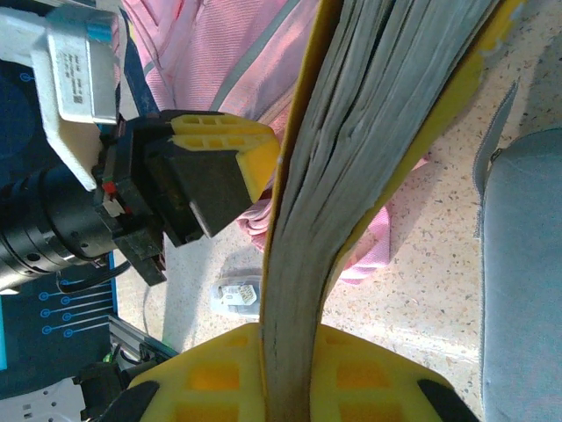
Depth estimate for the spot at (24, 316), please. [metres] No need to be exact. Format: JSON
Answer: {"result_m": 0.71}
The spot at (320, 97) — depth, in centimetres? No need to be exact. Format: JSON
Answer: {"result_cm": 6}
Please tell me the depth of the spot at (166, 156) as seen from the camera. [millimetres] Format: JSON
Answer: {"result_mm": 175}
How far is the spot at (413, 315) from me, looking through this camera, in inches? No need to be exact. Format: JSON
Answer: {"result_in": 10}
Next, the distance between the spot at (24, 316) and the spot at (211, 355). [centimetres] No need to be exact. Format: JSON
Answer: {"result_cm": 84}
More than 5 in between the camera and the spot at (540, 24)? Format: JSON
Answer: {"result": true}
